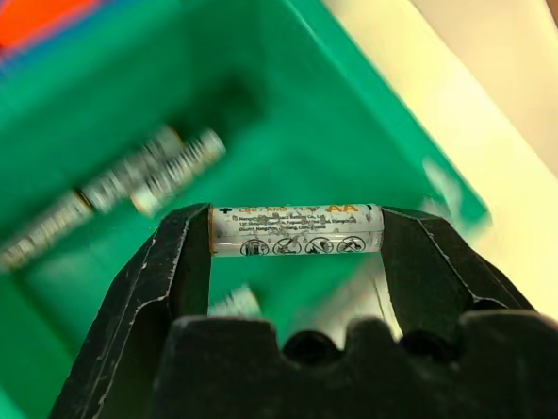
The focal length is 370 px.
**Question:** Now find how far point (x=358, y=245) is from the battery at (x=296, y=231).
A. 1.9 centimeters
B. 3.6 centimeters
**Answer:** A. 1.9 centimeters

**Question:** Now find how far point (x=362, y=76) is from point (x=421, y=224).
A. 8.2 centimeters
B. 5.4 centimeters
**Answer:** B. 5.4 centimeters

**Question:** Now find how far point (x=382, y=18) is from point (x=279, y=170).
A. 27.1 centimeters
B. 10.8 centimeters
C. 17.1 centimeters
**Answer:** B. 10.8 centimeters

